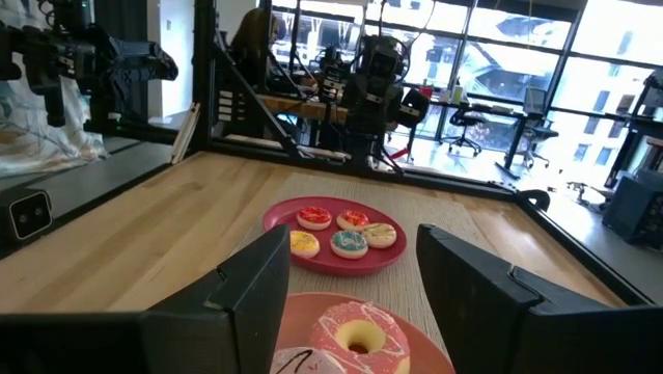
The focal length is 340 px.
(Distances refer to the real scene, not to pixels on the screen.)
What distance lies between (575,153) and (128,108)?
506.2 centimetres

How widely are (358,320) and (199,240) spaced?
0.244m

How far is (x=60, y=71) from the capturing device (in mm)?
611

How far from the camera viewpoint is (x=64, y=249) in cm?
37.0

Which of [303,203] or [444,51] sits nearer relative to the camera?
[303,203]

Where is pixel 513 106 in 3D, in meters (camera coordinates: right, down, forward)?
(2.451, -1.085, 4.531)

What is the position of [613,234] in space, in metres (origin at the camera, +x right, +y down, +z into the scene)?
(2.583, 0.433, 3.065)

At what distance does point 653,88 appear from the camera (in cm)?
379.0

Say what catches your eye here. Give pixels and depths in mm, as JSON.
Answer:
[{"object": "pink donut", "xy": [357, 334], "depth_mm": 277}, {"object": "small donuts", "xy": [349, 242], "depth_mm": 441}]

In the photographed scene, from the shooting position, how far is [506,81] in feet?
14.703

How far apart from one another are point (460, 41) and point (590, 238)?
291.4cm

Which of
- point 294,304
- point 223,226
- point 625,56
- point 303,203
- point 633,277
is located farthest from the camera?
point 625,56

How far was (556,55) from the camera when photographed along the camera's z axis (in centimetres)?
427.2

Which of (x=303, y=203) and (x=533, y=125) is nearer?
(x=303, y=203)

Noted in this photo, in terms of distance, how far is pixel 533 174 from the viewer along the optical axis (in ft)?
14.575

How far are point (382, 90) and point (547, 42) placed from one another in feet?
15.954

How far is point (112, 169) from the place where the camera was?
596 mm

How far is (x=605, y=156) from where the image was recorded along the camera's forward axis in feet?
13.652
